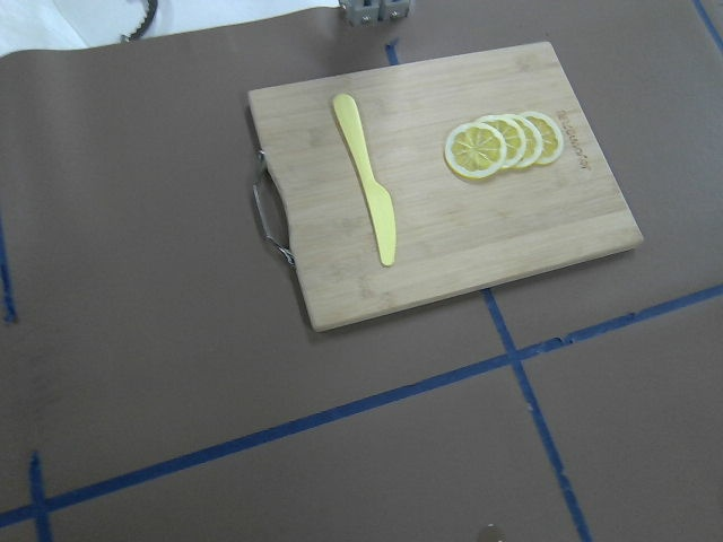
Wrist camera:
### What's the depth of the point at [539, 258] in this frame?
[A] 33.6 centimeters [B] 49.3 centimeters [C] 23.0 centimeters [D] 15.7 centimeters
B

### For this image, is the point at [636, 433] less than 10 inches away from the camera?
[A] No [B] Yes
A

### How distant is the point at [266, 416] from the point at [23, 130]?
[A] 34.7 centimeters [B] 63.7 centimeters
A

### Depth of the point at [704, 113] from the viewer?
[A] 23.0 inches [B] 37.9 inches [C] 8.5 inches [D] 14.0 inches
A

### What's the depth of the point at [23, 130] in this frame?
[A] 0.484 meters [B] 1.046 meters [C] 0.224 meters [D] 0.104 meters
A

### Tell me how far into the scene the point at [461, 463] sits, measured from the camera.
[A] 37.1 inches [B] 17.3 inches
B

